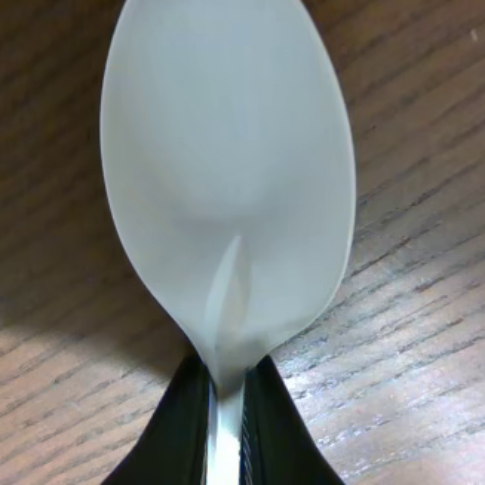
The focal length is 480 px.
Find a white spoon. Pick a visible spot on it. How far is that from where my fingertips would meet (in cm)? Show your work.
Where the fingertips would meet: at (222, 392), depth ≈ 9.5 cm
White spoon: at (226, 149), depth ≈ 7.7 cm
Forward = object depth - fingertip depth = 7.7 - 9.5 = -1.8 cm
Right of the fingertips ≈ 0.1 cm
Down from the fingertips ≈ -4.6 cm
Distance = √(forward² + right² + down²) = √((-1.8)² + 0.1² + (-4.6)²) = 4.9 cm
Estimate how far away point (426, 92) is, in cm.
7.5
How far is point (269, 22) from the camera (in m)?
0.070
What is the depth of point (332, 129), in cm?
7.5
